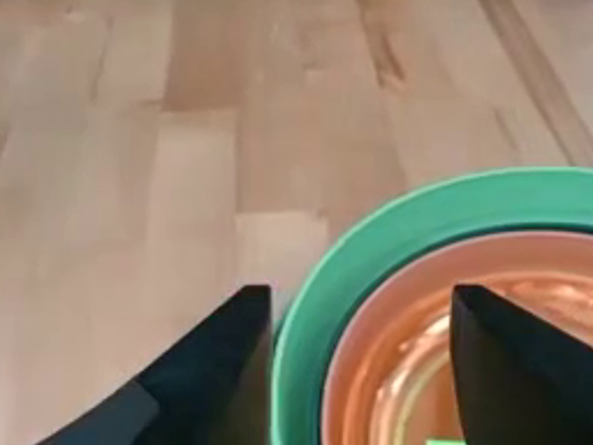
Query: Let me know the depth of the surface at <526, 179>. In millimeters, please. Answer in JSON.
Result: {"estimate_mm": 347}
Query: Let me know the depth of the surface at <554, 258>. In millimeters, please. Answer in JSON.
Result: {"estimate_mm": 311}
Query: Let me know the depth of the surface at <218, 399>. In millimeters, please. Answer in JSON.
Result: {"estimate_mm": 69}
